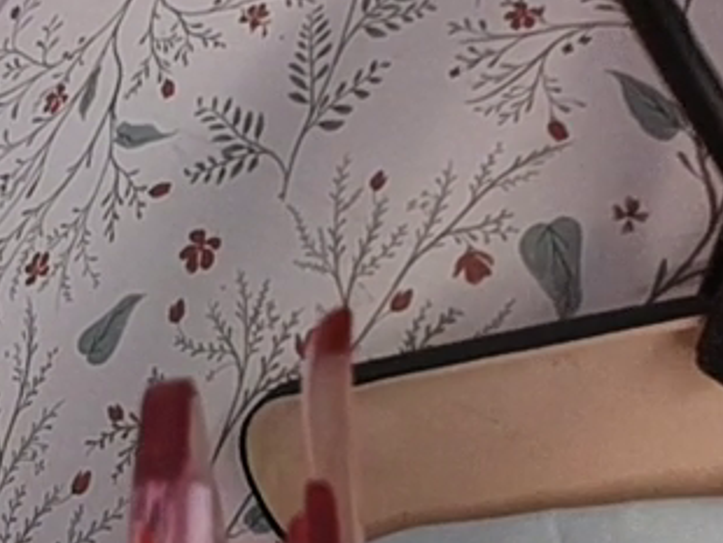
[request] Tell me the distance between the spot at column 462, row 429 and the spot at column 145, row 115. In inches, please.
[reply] about 8.1 in
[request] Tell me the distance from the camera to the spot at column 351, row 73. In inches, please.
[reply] about 11.3 in
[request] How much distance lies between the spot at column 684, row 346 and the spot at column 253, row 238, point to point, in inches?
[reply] about 6.2 in
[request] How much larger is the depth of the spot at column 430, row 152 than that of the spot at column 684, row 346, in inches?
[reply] about 3.9 in
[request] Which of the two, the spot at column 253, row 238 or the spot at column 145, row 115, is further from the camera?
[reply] the spot at column 145, row 115
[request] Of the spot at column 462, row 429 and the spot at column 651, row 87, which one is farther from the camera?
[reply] the spot at column 651, row 87
